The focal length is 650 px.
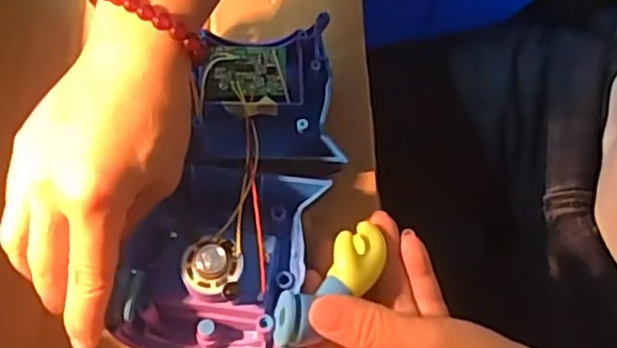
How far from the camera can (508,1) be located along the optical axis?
0.553 m

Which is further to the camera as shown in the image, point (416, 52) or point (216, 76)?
point (416, 52)

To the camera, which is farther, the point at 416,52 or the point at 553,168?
the point at 416,52

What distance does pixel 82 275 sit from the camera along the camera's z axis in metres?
0.263

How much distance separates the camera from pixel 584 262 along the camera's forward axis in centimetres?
43.6

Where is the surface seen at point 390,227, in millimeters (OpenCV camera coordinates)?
(39, 25, 321)

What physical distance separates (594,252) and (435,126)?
167mm

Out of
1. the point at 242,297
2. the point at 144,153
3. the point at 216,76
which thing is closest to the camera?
the point at 144,153

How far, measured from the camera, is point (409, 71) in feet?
1.886

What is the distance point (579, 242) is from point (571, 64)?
0.142 meters

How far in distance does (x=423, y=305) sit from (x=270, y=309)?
0.073 m

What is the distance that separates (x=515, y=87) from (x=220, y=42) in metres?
0.272

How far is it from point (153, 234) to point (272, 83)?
0.100 m

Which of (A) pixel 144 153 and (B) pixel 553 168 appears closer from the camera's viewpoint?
(A) pixel 144 153

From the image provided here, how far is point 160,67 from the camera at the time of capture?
26.1 cm

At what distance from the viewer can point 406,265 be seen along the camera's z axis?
0.318 metres

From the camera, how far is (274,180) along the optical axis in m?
0.307

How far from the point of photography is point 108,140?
252 millimetres

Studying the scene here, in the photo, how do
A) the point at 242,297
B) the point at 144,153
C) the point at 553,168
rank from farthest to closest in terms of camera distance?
the point at 553,168 → the point at 242,297 → the point at 144,153

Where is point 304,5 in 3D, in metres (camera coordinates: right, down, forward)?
(-0.003, -0.101, 0.377)

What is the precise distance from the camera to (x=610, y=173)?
42.3 centimetres

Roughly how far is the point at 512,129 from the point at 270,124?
0.837ft

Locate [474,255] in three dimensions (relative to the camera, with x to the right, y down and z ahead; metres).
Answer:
(0.130, 0.062, 0.533)
